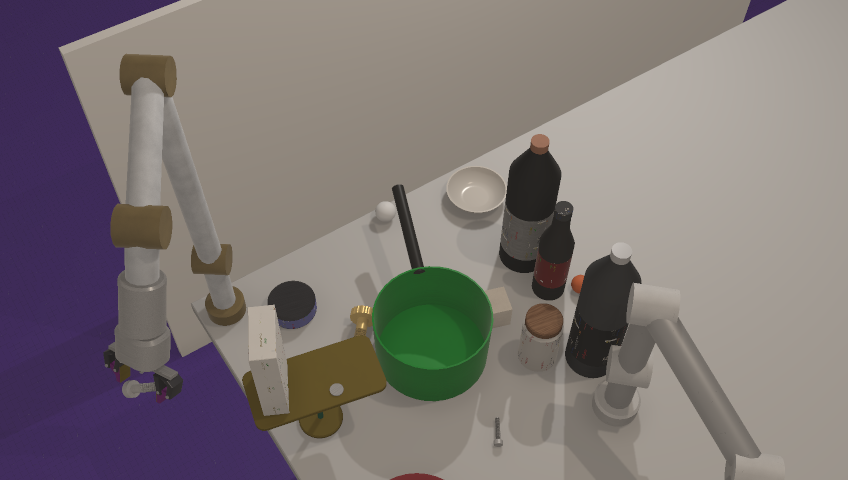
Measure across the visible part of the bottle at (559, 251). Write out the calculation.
Physical span ≈ 5.9 cm
Endpoints: (538, 247), (572, 254)
Apparent span = √((572 - 538)² + (254 - 247)²) = 35 px
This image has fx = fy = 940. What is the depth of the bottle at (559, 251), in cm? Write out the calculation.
Distance from the camera = focal length × physical span / apparent span = 940 × 5.9 / 35 = 158.5 cm
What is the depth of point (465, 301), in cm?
164.9
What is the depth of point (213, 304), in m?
1.65
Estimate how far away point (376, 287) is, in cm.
171.9
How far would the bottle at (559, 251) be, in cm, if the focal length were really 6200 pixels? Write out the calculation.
Distance from the camera = focal length × physical span / apparent span = 6200 × 5.9 / 35 = 1045.1 cm
